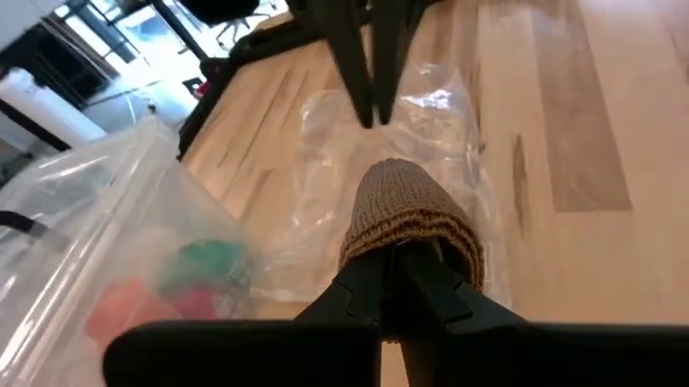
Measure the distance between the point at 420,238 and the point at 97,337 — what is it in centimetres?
21.9

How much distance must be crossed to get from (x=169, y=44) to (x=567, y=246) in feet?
14.588

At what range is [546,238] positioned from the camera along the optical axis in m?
0.241

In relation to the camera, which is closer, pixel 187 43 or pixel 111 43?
pixel 187 43

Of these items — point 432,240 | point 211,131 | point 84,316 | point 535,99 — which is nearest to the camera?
point 432,240

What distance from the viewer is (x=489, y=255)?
0.250 m

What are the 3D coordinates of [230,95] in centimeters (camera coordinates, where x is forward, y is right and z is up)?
(62.4, -21.0, 18.4)

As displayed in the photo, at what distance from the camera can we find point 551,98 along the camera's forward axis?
0.311 metres

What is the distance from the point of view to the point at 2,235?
233mm

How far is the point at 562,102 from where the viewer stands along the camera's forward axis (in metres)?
0.303

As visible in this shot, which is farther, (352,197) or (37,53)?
(37,53)

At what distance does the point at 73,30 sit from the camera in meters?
3.723

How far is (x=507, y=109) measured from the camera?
0.326m

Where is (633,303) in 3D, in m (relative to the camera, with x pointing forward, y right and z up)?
(0.199, 0.165, -0.062)

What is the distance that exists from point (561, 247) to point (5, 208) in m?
0.418

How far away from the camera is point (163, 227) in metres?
0.253

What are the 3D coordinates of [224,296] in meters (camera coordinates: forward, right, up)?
(0.307, -0.109, -0.088)

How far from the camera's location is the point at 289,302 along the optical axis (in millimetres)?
301

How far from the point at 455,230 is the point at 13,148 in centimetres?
445.5

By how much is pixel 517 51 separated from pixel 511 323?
0.389m

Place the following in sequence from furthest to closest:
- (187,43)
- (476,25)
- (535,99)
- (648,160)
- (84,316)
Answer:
(187,43) > (476,25) > (535,99) > (648,160) > (84,316)

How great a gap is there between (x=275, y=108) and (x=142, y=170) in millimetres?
317

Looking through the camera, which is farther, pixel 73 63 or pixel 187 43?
pixel 73 63
